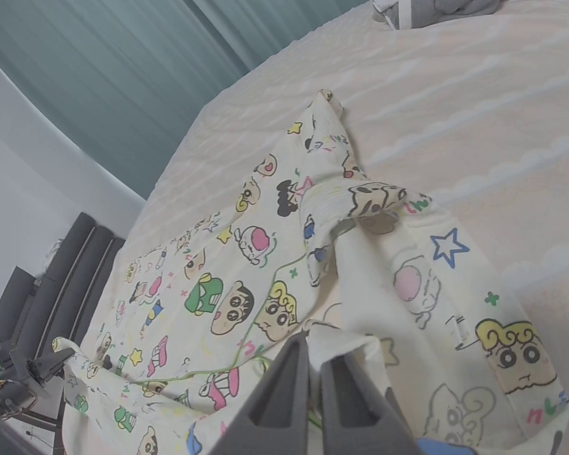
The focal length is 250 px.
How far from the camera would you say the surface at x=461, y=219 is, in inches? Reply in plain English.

The camera sees the surface at x=461, y=219 at a depth of 5.7 in.

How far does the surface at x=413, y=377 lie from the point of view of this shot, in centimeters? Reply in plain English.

From the lens, the surface at x=413, y=377 is about 10.1 cm away.

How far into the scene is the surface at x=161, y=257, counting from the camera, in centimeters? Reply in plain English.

In camera coordinates, the surface at x=161, y=257 has a depth of 40.3 cm.

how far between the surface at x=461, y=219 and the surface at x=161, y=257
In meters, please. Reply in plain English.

The distance from the surface at x=461, y=219 to the surface at x=161, y=257 is 0.424 m.

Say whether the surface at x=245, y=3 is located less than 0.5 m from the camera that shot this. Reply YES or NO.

NO.

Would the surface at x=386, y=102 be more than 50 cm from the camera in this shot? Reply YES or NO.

NO.

